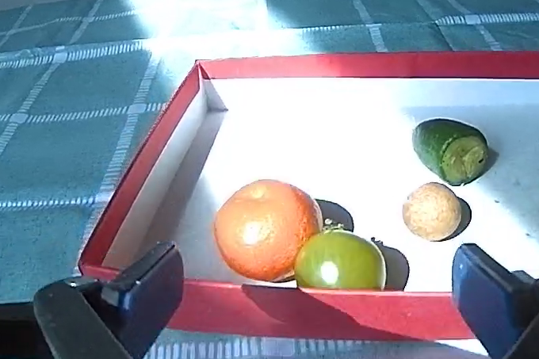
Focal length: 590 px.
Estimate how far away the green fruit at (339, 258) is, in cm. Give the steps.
Real size ≈ 3.2 cm
Edges: (297, 258), (384, 259)
Size in the image = √((384 − 297)² + (259 − 258)²) = 87 px
Depth = focal length × real size / size in the image = 590 × 3.2 / 87 = 21.7 cm
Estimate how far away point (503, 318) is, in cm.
11.2
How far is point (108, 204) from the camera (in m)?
0.237
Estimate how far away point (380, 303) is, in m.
0.192
